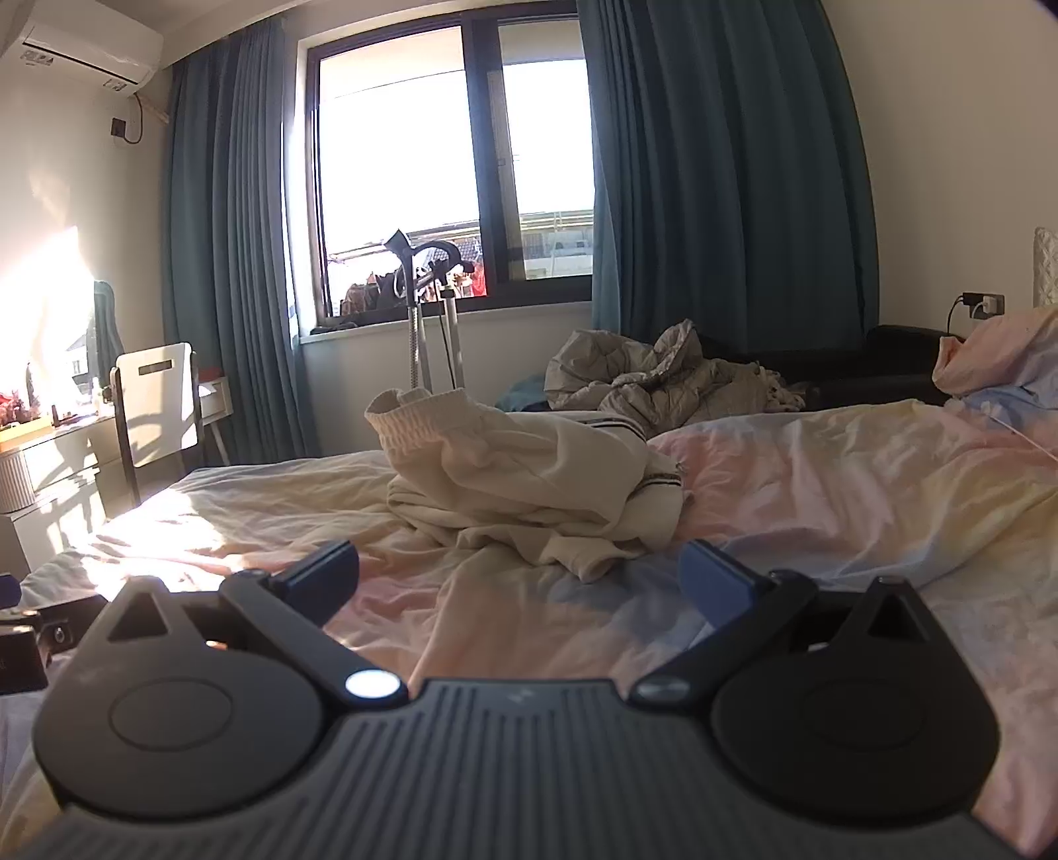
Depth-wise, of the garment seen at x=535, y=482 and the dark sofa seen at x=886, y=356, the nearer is the garment.
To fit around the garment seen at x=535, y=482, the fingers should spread 15.7cm.
